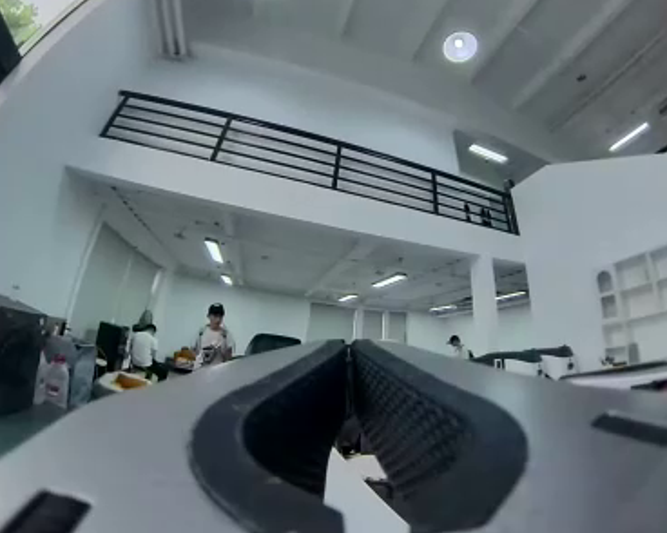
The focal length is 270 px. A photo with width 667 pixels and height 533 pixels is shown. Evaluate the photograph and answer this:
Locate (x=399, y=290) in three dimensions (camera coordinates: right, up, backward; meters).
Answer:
(1.472, -0.574, -6.131)

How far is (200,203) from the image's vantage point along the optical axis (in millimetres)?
2746

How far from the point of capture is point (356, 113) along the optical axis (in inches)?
144.40

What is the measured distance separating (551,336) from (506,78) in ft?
16.033

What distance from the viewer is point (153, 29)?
101.60 inches

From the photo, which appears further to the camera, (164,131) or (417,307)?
(417,307)

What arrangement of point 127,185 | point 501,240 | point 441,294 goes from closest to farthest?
point 127,185
point 501,240
point 441,294

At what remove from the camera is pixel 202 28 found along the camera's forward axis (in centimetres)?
303.4

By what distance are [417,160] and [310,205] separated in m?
1.963

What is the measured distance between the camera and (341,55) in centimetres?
364.5

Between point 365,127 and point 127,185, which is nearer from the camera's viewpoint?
point 127,185

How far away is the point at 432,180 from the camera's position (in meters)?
3.658

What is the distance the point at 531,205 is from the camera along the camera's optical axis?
138.01 inches

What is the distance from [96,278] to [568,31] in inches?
360.38

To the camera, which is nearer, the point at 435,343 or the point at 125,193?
the point at 125,193

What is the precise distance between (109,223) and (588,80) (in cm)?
947.2

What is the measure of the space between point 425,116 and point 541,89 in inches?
119.47

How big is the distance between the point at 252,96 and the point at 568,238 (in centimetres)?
473.1

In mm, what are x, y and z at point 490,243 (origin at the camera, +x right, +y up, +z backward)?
(2191, 245, -3519)

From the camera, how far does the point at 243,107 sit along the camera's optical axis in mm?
3194

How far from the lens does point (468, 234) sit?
344.6 centimetres

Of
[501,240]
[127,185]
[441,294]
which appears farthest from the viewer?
[441,294]

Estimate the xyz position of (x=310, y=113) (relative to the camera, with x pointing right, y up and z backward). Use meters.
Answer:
(-0.340, 2.152, -3.450)
